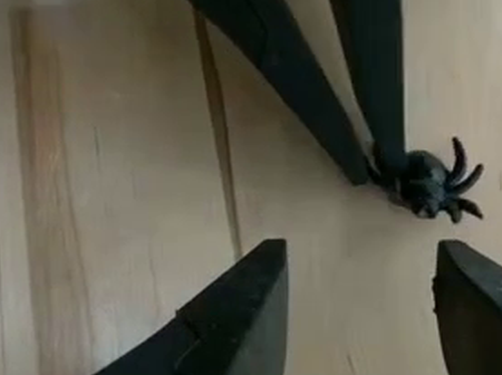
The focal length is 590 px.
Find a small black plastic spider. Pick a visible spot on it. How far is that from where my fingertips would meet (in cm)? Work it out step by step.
Where the fingertips would meet: at (373, 275), depth ≈ 10.9 cm
Small black plastic spider: at (428, 187), depth ≈ 13.4 cm
Forward = object depth - fingertip depth = 13.4 - 10.9 = 2.5 cm
Right of the fingertips ≈ 1.5 cm
Down from the fingertips ≈ -1.6 cm
Total distance = √(forward² + right² + down²) = √(2.5² + 1.5² + (-1.6)²) = 3.3 cm
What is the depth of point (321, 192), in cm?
13.8
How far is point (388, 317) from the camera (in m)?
0.131
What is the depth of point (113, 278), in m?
0.127
